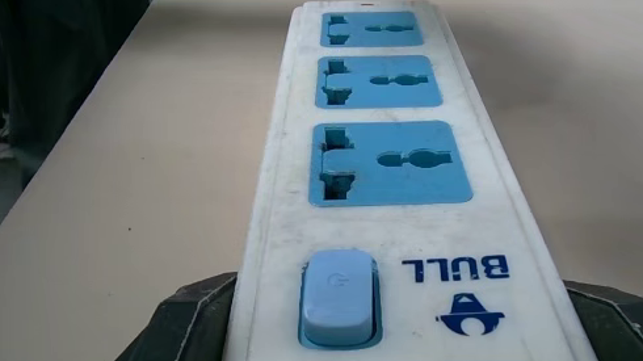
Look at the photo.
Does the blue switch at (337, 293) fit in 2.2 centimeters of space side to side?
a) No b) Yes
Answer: b) Yes
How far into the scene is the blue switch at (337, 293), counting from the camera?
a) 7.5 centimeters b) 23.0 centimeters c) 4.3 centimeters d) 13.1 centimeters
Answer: a) 7.5 centimeters
